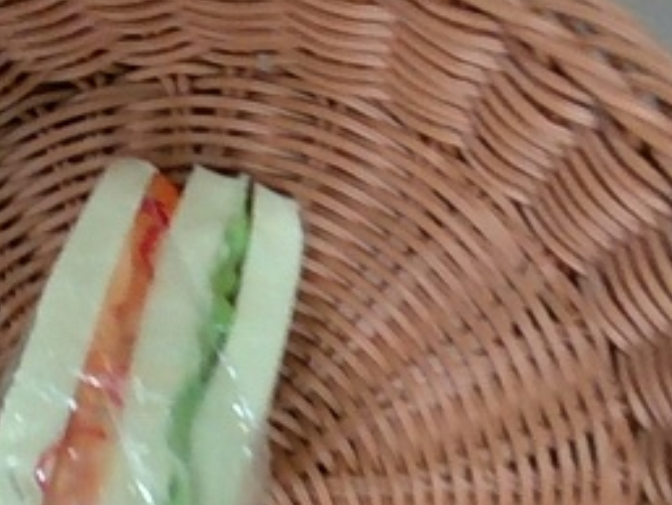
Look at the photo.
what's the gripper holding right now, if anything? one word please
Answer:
nothing
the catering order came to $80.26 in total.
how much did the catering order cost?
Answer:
the catering order cost $80.26.
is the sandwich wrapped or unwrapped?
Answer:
it's wrapped in clear plastic.
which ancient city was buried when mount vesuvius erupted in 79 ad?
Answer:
pompeii (herculaneum was buried too)
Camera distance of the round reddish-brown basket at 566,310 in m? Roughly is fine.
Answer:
about 0.24 m
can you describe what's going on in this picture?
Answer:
a sandwich with white bread and layers of orange-red and green filling sits in clear wrap at the lower left. it's inside a brown woven basket that fills most of the view. no gripper fingers can be seen.
